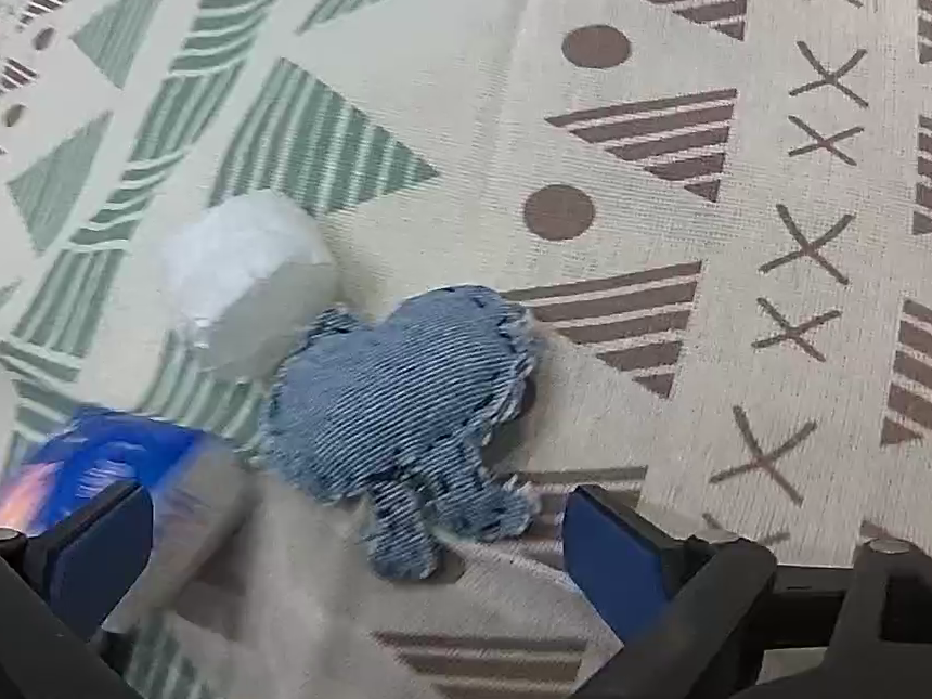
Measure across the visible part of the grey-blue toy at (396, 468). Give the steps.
Actual span ~ 6.0 cm
Endpoints: (392, 578), (403, 302)
Span in pixels = sqrt((403 - 392)**2 + (578 - 302)**2) = 276 px
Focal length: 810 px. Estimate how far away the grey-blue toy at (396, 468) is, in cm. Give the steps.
Distance from the camera = focal length * actual span / span in pixels = 810 * 6.0 / 276 = 17.6 cm
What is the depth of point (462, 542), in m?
0.159
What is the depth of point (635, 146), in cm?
18.1
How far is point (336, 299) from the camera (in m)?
0.197
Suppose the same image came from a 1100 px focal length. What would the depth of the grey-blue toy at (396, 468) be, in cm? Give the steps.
Distance from the camera = focal length * actual span / span in pixels = 1100 * 6.0 / 276 = 23.9 cm
